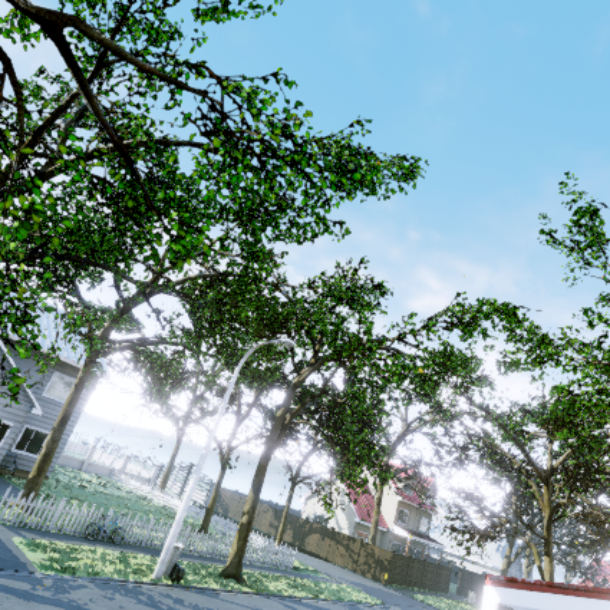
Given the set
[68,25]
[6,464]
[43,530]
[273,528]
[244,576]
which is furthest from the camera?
[273,528]

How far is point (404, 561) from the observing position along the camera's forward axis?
35.7m

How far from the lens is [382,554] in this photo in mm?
35005

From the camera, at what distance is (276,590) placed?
19826 millimetres

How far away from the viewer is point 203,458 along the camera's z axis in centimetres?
1690

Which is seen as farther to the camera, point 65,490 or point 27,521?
point 65,490

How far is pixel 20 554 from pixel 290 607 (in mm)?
9820

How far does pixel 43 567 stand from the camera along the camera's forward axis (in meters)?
13.1

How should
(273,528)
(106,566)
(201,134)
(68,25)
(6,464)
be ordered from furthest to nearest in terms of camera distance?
(273,528) → (6,464) → (106,566) → (201,134) → (68,25)

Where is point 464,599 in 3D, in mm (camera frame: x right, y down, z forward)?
(14349, 26212, 41699)

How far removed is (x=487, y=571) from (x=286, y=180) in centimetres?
5892

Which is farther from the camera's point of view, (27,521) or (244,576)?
(244,576)

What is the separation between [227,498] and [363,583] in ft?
64.0

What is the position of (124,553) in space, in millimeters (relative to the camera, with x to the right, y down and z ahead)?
(-6508, 8929, 17147)

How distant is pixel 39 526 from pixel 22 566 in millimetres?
4223

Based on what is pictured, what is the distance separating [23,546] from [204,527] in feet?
45.1

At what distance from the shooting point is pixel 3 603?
10.1 metres

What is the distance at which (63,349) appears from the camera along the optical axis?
2656cm

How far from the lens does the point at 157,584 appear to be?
596 inches

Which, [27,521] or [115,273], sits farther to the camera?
[27,521]

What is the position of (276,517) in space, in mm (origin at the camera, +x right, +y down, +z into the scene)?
(-2504, 19040, 42266)

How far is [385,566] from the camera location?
34.5 metres

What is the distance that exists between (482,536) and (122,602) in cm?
1343
